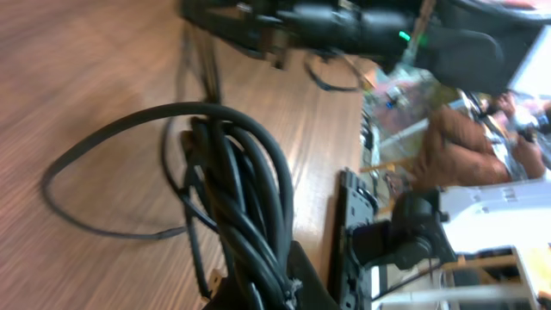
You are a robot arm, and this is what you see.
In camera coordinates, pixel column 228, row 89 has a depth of 0.421 m.
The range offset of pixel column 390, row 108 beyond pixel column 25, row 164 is 2.215 m.
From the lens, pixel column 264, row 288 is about 0.069 m away.
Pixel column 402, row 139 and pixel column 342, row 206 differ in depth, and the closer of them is pixel column 342, row 206.
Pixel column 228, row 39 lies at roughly 0.247 m from the camera.
